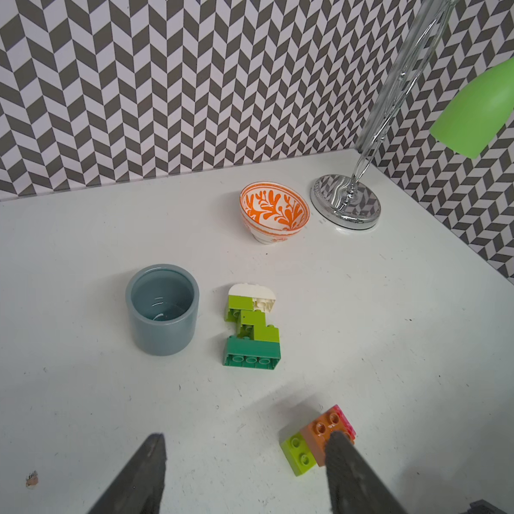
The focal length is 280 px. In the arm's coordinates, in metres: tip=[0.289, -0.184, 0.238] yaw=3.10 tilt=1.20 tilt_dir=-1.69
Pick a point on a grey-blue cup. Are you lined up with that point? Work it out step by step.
Grey-blue cup: pixel (162, 290)
Spot straight below the gripper: (188, 507)
Gap right in the image ≈ -0.052 m
Gap up in the image ≈ 0.194 m
Image right, in the arm's axes = (cos(yaw), sin(yaw)) = (cos(3.10), sin(3.10)) = (-0.999, 0.042)
Image up, in the arm's axes = (-sin(yaw), cos(yaw)) = (-0.042, -0.999)
Move = gap right × image right + gap up × image up = -0.052 × (-0.999, 0.042) + 0.194 × (-0.042, -0.999) = (0.044, -0.196) m
New position = tip + move = (0.289, -0.184) + (0.044, -0.196) = (0.333, -0.380) m
Distance to move = √(0.044² + (-0.196)²) = 0.201 m
Lined up (within 0.02 m)? 0.201 ≥ 0.02, so no
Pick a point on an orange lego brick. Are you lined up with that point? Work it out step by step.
Orange lego brick: pixel (333, 422)
Spot straight below the gripper: (188, 507)
Gap right in the image ≈ 0.132 m
Gap up in the image ≈ 0.061 m
Image right, in the arm's axes = (cos(yaw), sin(yaw)) = (cos(3.10), sin(3.10)) = (-0.999, 0.042)
Image up, in the arm's axes = (-sin(yaw), cos(yaw)) = (-0.042, -0.999)
Move = gap right × image right + gap up × image up = 0.132 × (-0.999, 0.042) + 0.061 × (-0.042, -0.999) = (-0.134, -0.055) m
New position = tip + move = (0.289, -0.184) + (-0.134, -0.055) = (0.155, -0.239) m
Distance to move = √((-0.134)² + (-0.055)²) = 0.145 m
Lined up (within 0.02 m)? 0.145 ≥ 0.02, so no
